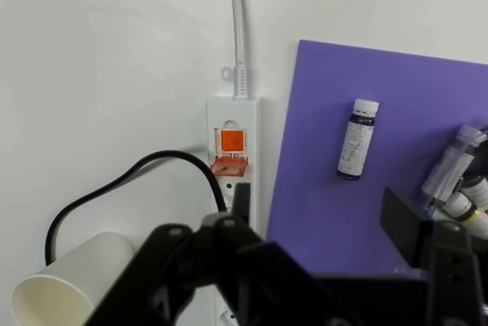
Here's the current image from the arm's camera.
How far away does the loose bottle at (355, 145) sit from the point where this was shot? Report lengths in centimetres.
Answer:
Around 31.9 centimetres.
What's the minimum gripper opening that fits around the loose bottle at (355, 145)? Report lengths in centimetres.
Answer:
Around 2.4 centimetres.
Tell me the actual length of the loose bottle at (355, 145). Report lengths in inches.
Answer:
Around 3.1 inches.
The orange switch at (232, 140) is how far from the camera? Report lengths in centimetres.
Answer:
Around 31.9 centimetres.
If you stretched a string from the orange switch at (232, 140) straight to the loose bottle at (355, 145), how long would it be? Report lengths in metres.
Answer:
Around 0.119 metres.
